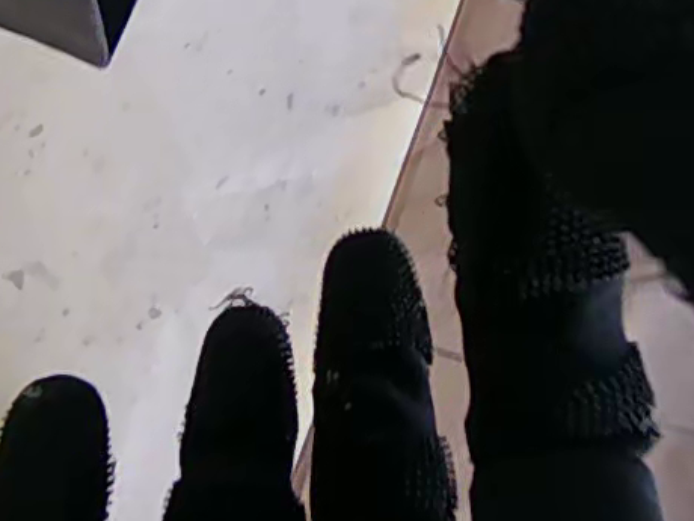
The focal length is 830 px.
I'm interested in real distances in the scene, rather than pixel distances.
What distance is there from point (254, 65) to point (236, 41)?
0.018m

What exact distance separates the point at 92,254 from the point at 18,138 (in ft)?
0.268

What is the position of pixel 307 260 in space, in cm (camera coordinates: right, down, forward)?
(-2.3, -0.1, 50.9)

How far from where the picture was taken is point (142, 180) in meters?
0.497

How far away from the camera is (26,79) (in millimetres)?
497

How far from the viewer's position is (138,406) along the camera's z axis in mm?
509

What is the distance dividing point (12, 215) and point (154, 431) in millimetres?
152

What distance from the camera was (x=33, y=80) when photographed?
497 mm

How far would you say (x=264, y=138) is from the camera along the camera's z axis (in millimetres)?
501

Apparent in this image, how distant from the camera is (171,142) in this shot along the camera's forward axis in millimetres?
497

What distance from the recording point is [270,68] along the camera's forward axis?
1.633 ft

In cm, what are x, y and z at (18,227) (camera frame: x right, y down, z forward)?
(-19.1, -2.1, 50.0)

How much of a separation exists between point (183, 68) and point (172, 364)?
6.92 inches

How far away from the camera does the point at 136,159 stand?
0.497m

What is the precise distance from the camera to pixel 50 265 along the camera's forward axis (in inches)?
19.68

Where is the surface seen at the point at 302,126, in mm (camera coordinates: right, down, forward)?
(-27, -83, 502)
